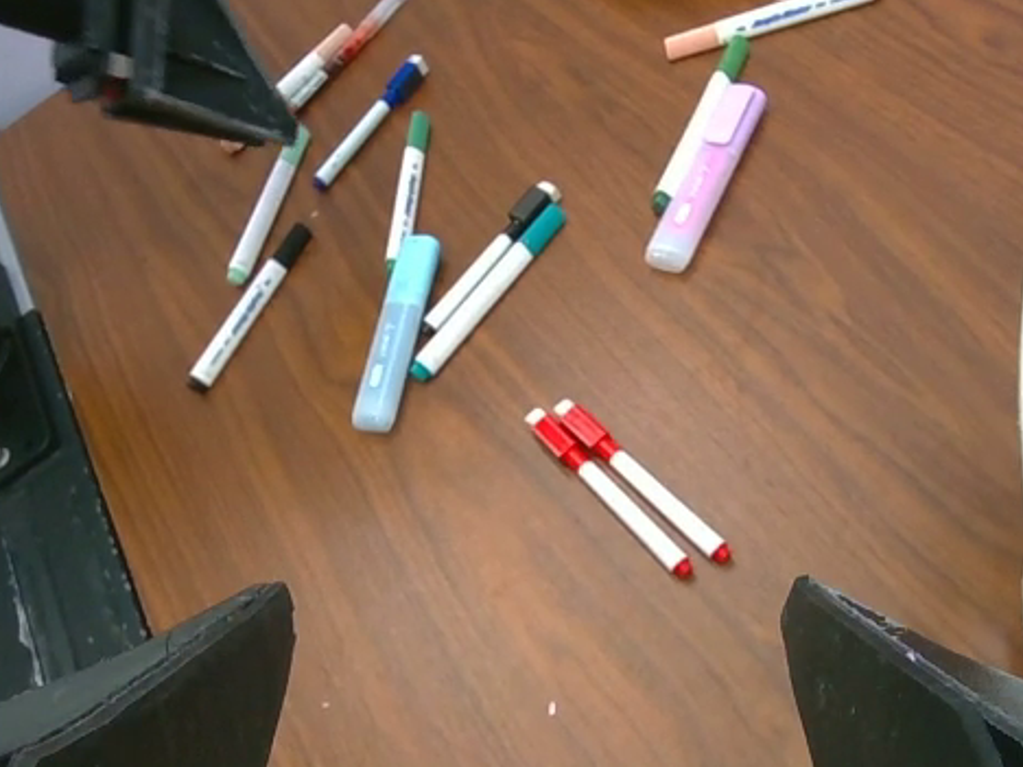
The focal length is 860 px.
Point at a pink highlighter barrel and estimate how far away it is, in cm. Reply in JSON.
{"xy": [737, 112], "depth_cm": 45.3}
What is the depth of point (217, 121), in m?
0.406
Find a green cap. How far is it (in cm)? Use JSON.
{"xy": [418, 138], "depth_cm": 53.2}
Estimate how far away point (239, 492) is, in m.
0.470
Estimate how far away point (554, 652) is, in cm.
38.2
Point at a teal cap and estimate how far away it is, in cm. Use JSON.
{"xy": [549, 221], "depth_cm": 47.1}
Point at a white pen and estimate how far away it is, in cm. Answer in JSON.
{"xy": [252, 302], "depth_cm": 51.4}
